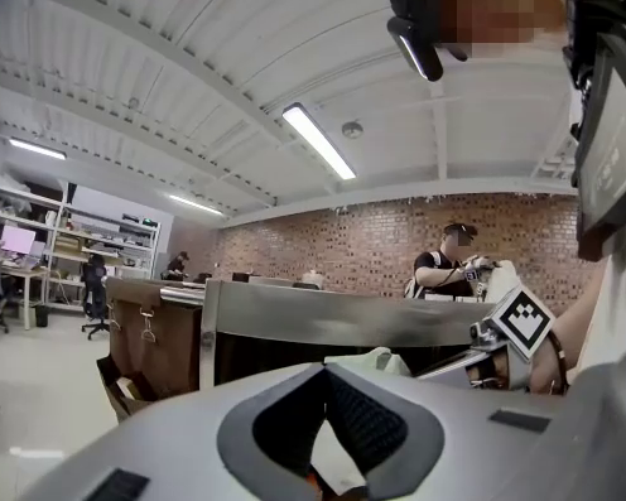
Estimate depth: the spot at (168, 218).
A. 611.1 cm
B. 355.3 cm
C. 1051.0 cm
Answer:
B. 355.3 cm
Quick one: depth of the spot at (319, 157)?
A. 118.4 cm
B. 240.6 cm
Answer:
B. 240.6 cm
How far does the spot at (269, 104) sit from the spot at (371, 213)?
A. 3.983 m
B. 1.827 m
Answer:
B. 1.827 m
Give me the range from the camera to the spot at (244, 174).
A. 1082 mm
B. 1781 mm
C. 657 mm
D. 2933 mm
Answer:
D. 2933 mm
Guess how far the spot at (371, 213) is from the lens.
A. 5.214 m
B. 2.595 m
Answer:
B. 2.595 m
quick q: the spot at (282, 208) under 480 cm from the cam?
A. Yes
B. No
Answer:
A. Yes
